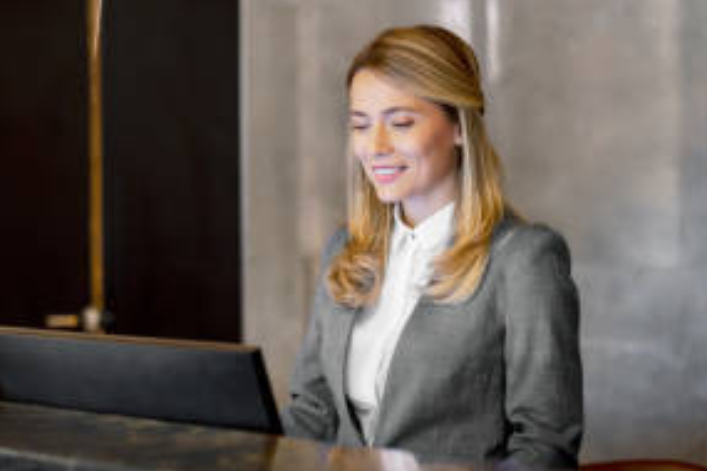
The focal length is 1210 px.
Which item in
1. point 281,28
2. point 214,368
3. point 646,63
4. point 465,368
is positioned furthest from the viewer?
point 281,28

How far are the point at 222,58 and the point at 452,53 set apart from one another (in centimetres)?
231

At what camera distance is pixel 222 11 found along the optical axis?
463 cm

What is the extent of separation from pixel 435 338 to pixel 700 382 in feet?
5.47

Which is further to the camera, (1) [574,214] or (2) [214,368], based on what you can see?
(1) [574,214]

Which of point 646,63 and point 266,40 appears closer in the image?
point 646,63

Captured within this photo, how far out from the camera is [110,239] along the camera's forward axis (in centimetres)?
447

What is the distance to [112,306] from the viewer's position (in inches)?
177

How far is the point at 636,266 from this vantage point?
12.5ft

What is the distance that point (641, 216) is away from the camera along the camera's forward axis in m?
3.80

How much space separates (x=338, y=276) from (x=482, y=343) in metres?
0.37

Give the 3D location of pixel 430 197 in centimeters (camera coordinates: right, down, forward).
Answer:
(16, -8, 248)

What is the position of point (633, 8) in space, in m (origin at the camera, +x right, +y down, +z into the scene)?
(0.89, -0.72, 3.84)

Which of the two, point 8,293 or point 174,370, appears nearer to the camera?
point 174,370

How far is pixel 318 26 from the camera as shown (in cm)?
444

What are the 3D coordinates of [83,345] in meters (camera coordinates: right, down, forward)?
(-0.40, 0.16, 1.77)

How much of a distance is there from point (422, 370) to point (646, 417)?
5.62 ft

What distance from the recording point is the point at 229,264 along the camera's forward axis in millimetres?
4610

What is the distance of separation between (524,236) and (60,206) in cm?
281

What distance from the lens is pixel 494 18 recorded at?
4.08 m

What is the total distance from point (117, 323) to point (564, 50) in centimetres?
190

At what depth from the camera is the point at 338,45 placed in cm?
440

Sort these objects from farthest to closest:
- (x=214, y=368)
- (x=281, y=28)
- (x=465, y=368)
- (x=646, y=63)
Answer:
(x=281, y=28) → (x=646, y=63) → (x=465, y=368) → (x=214, y=368)
